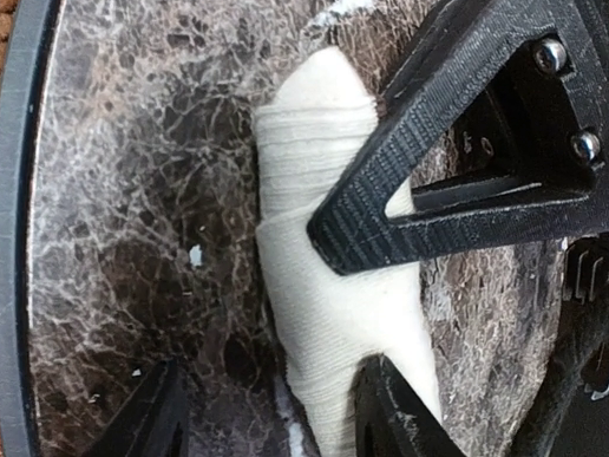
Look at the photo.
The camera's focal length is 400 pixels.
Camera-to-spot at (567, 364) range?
13.1 centimetres.

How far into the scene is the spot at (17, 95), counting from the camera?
7.3 centimetres.

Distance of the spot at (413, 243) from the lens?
8.6 centimetres.

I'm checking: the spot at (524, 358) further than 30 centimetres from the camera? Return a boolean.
False

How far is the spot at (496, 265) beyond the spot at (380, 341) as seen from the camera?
6.5 centimetres.

